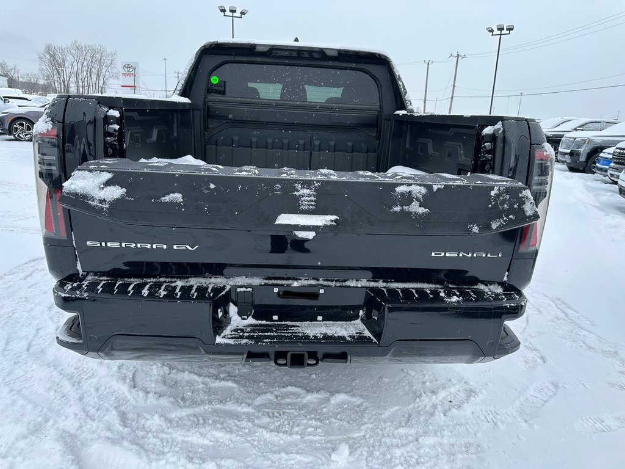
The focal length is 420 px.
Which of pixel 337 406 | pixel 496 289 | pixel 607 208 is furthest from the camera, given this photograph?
pixel 607 208

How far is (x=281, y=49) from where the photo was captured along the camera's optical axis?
339cm

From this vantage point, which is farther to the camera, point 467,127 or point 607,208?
point 607,208

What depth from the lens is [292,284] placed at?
1.99 m

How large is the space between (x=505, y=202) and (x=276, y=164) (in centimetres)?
227

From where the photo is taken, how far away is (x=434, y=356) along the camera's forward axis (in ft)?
7.06

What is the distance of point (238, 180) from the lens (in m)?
1.77

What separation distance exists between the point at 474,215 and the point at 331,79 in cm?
233

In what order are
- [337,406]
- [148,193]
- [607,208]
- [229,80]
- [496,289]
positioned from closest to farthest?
[148,193] < [496,289] < [337,406] < [229,80] < [607,208]

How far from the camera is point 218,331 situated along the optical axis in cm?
198

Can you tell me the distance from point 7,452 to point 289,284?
1621 millimetres

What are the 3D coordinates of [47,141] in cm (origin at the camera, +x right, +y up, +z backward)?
(-120, 42, -189)

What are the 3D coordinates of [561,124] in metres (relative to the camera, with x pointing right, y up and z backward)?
(11.33, 4.99, -18.94)

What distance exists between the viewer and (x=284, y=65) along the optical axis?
11.8ft

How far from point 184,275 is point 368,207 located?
931 millimetres

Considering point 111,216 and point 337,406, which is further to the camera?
point 337,406

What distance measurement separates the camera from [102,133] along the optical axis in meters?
2.00

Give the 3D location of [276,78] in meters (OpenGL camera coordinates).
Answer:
(-0.32, 1.39, -3.71)

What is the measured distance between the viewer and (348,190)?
5.86 feet

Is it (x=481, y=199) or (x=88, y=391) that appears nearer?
(x=481, y=199)

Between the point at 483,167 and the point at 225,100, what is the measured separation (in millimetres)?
2283

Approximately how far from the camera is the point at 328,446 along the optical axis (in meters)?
2.21

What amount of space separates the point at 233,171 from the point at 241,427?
1.44m
